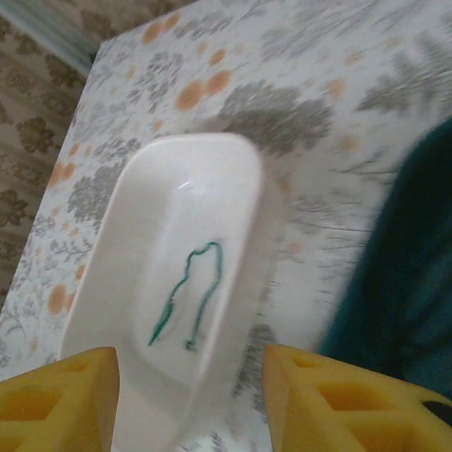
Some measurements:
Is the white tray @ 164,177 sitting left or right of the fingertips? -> Left, judging by the image.
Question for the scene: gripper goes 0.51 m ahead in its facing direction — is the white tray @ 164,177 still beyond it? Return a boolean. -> False
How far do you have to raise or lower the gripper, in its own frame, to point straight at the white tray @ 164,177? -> Shift 0.041 m down.
